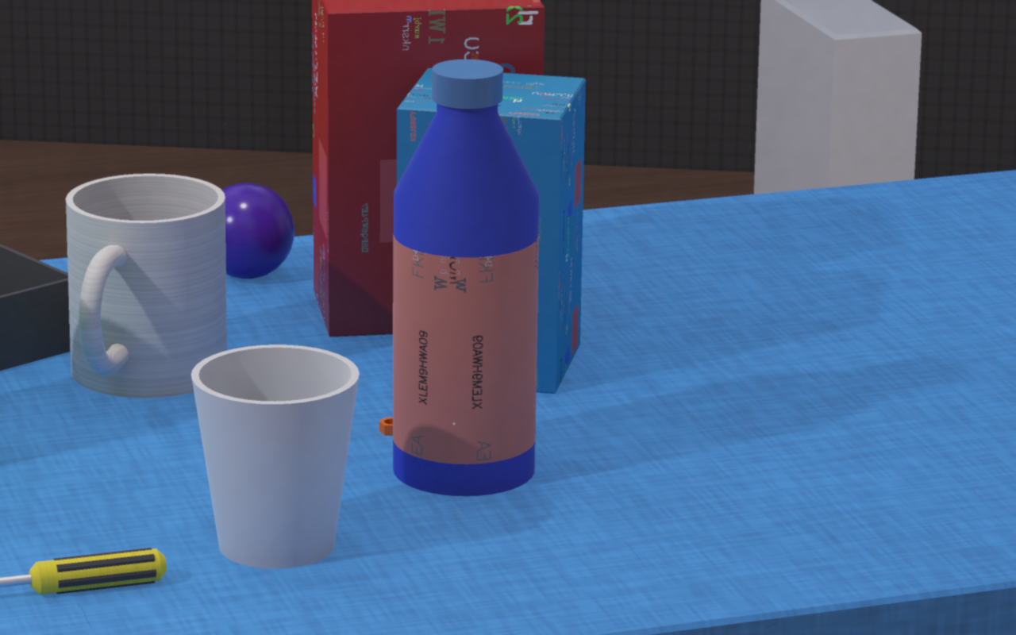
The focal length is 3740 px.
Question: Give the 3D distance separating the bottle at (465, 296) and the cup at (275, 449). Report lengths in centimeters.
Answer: 12

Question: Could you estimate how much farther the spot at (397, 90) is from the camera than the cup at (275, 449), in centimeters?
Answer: 25

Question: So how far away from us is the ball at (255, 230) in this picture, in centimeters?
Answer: 185

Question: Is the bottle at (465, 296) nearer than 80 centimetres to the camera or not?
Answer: No.

